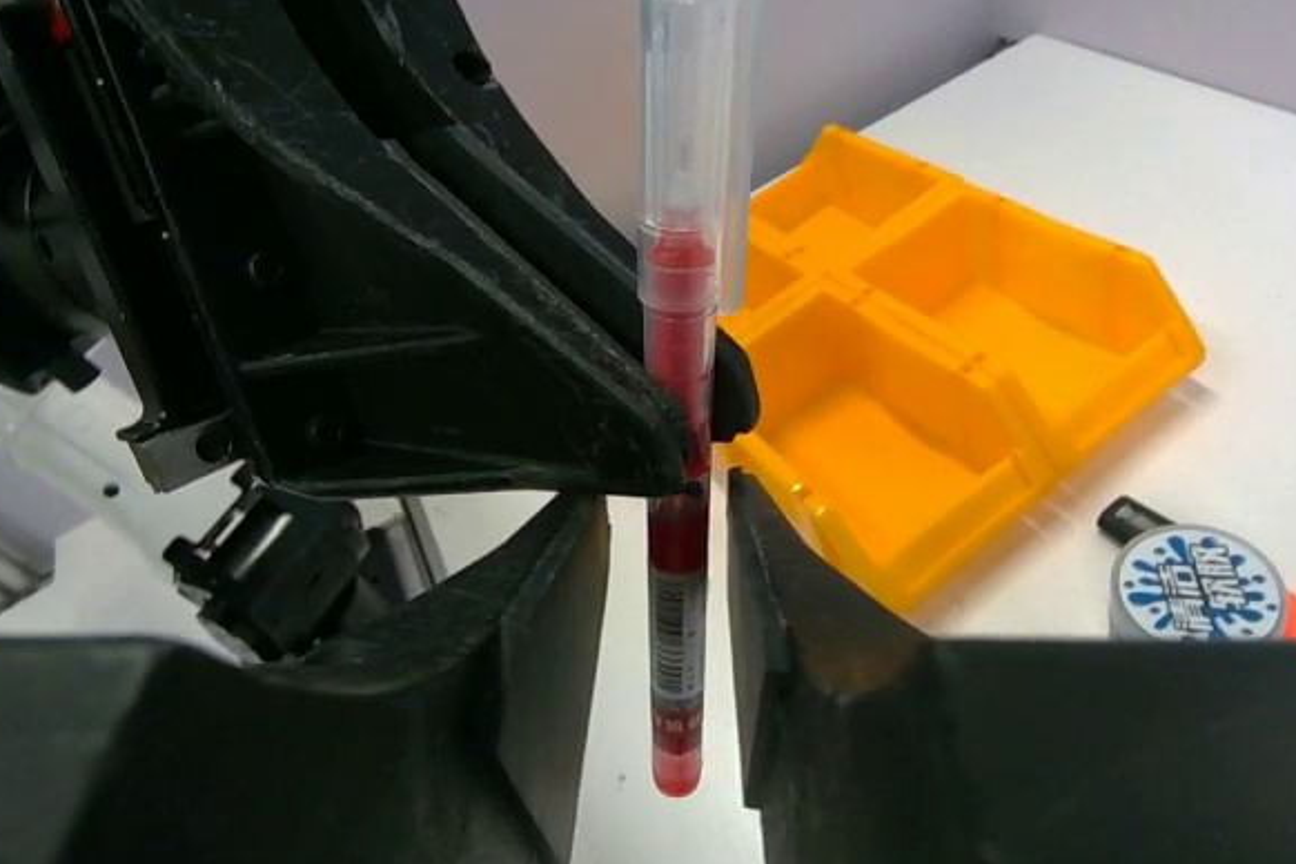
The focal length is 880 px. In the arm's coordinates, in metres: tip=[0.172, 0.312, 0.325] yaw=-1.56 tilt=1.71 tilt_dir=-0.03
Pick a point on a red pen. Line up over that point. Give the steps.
Red pen: pixel (702, 21)
Going straight down, the gripper lands at: (664, 493)
Offset right in the image: about 0.028 m
Offset up in the image: about 0.009 m
Image right, in the arm's axes = (cos(yaw), sin(yaw)) = (cos(-1.56), sin(-1.56)) = (0.011, -1.000)
Image up, in the arm's axes = (-sin(yaw), cos(yaw)) = (1.000, 0.011)
Move = offset right * image right + offset up * image up = 0.028 * (0.011, -1.000) + 0.009 * (1.000, 0.011) = (0.009, -0.028) m
New position = tip + move = (0.172, 0.312) + (0.009, -0.028) = (0.181, 0.284) m
Length of the move = sqrt(0.009^2 + (-0.028)^2) = 0.029 m
Lined up before the move (within 0.02 m)? 0.029 >= 0.02, so no
